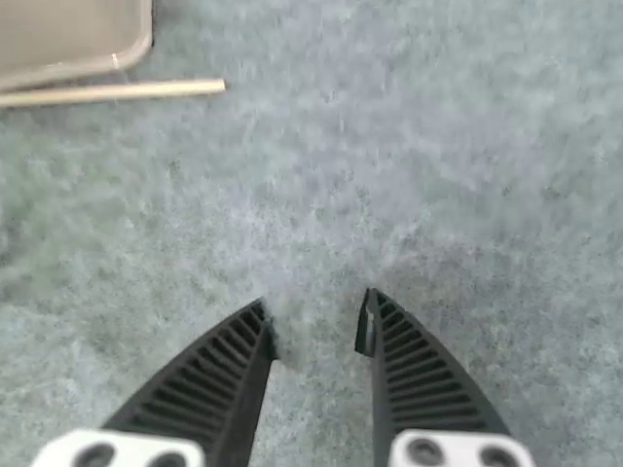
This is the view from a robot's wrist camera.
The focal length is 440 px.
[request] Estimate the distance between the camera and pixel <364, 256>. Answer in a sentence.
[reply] From the viewpoint of this photo, pixel <364, 256> is 184 mm away.
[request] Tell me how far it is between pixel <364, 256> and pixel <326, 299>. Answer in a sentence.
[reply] In the real scene, pixel <364, 256> and pixel <326, 299> are separated by 24 mm, point to point.
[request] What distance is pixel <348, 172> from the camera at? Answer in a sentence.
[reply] The distance from the camera to pixel <348, 172> comes out to 201 mm.
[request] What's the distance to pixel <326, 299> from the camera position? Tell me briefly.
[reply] Measured from the camera, pixel <326, 299> is 178 mm away.
